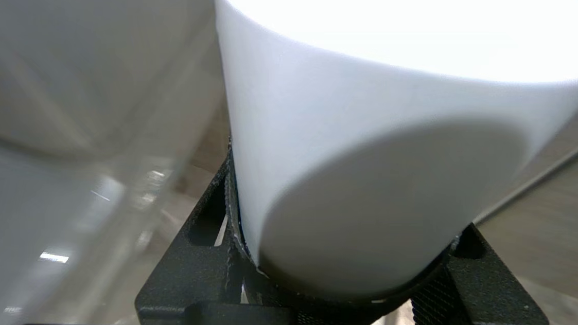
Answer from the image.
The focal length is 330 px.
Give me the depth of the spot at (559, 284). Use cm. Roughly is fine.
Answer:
Close to 45 centimeters.
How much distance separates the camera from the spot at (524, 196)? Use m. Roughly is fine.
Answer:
About 0.35 meters.
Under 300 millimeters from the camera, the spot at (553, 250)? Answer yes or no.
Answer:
no
